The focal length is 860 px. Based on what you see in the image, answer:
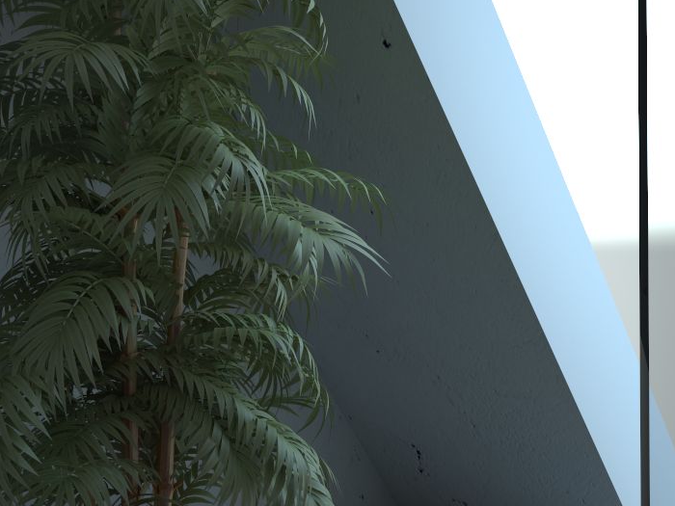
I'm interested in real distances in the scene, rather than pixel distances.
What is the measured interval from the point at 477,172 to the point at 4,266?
1369 mm

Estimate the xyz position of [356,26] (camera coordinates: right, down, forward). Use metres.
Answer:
(0.04, -0.54, 2.05)

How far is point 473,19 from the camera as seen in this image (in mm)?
2126

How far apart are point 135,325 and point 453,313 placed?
128cm

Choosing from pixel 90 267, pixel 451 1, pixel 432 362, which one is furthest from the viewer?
pixel 432 362

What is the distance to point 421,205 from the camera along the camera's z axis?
90.8 inches

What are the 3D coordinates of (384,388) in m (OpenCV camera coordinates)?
(0.16, 0.48, 3.04)

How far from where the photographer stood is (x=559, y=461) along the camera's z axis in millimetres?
2653

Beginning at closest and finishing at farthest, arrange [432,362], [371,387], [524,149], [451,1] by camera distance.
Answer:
1. [451,1]
2. [524,149]
3. [432,362]
4. [371,387]

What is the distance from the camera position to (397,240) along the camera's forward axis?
2465 mm

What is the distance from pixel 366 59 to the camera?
2094 millimetres

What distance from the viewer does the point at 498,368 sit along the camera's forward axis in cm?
255

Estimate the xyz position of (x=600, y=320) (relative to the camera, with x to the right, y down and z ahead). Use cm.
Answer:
(76, 20, 252)

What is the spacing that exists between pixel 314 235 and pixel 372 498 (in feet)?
7.99

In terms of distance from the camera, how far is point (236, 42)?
134 centimetres

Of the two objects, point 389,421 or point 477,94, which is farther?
point 389,421

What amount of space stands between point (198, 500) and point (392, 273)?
1.14 metres

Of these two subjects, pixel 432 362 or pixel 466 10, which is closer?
pixel 466 10

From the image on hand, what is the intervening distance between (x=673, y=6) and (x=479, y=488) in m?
2.78

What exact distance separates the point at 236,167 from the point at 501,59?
1.24 m

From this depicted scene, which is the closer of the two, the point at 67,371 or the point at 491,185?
the point at 67,371

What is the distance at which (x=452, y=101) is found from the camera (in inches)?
81.4

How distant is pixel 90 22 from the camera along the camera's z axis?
1.32 metres
